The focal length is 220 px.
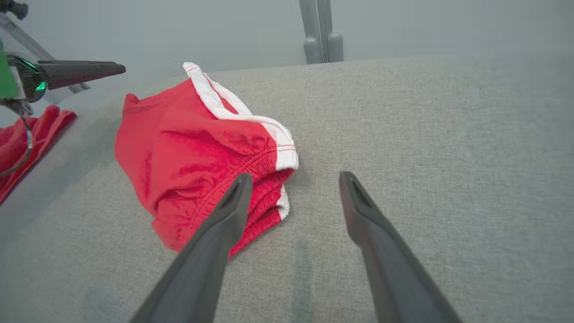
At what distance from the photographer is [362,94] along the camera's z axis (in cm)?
25.1

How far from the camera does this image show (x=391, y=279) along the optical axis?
0.204 feet

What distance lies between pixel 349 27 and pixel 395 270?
0.62m

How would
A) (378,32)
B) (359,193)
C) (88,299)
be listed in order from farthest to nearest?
(378,32) > (88,299) > (359,193)

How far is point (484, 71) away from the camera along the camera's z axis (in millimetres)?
232

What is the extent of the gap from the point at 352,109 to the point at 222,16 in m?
0.52

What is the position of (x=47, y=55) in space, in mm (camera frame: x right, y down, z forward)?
(-838, -370, 727)

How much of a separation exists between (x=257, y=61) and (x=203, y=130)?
21.45 inches

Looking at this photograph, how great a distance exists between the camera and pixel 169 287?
0.06 m

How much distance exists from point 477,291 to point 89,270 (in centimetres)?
33.5

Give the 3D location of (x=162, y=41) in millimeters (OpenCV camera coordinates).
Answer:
(-367, -354, 644)

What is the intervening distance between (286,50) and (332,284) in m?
0.62

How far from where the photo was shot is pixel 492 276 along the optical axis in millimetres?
140

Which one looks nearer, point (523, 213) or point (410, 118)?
point (523, 213)

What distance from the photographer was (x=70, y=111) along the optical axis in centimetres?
39.3

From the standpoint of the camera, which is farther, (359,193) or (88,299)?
(88,299)

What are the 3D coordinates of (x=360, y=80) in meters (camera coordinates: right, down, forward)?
(0.090, -0.095, 0.265)

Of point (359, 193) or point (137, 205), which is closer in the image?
point (359, 193)

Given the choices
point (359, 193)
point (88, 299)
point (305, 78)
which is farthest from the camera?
point (305, 78)

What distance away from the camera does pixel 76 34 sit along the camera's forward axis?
0.65 m

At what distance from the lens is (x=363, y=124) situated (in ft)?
0.75

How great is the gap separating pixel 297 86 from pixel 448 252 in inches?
9.13

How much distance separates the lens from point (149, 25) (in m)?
0.61
